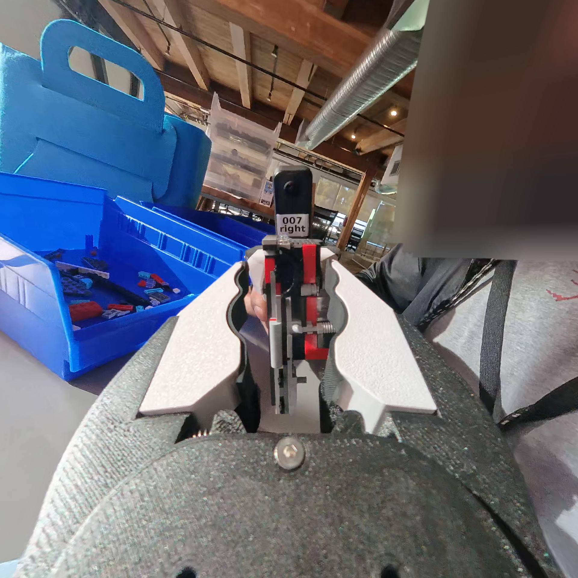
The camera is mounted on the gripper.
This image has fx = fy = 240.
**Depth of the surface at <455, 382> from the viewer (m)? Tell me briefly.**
From the lens, the surface at <455, 382> is about 0.068 m away.

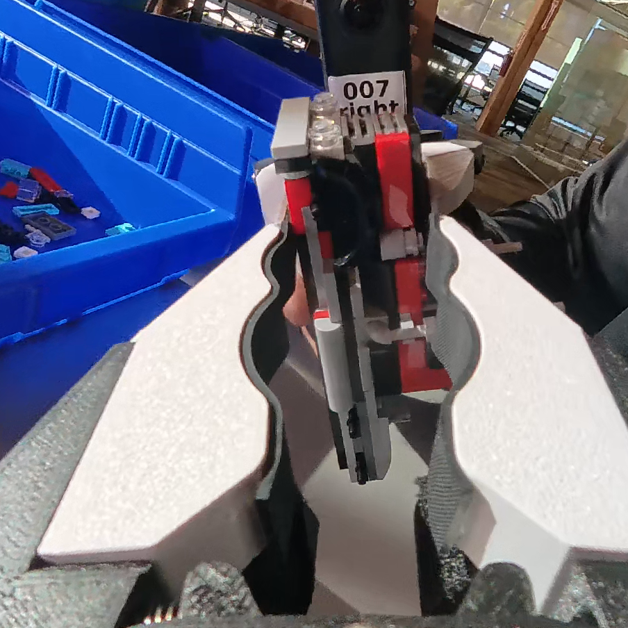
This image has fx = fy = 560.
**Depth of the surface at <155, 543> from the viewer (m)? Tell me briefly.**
From the lens, the surface at <155, 543> is about 0.067 m away.

